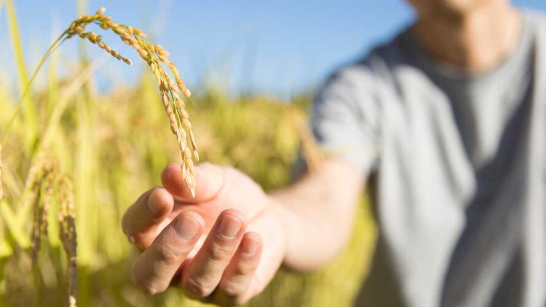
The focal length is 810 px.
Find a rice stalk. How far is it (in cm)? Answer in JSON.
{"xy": [160, 76], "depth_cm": 49.8}
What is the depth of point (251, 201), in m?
0.702
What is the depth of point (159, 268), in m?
0.601
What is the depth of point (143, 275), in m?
0.615
